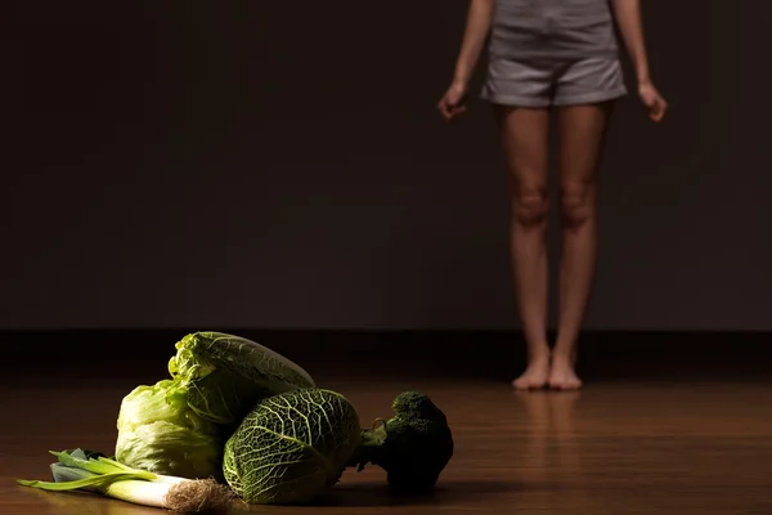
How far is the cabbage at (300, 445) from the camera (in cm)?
308.0
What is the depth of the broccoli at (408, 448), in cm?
330.4
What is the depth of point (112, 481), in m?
3.170
